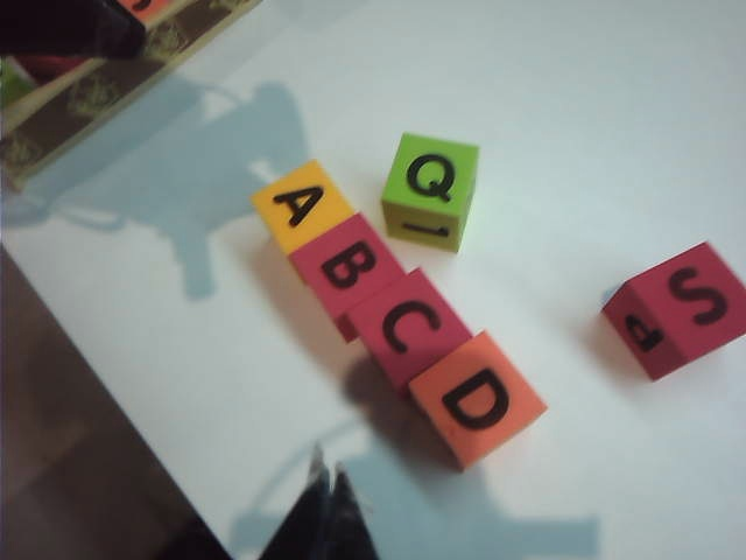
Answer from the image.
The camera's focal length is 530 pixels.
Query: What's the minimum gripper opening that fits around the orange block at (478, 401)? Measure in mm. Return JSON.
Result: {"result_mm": 50}
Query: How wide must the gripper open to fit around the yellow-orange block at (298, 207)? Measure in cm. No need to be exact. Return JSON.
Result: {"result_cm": 5}
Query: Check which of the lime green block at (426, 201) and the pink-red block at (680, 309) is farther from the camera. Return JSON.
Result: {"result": "lime green block"}
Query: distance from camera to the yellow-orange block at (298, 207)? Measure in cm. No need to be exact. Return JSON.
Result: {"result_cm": 32}
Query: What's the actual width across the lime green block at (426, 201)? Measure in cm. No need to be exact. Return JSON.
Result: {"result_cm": 5}
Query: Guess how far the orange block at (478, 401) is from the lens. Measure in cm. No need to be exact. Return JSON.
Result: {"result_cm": 26}
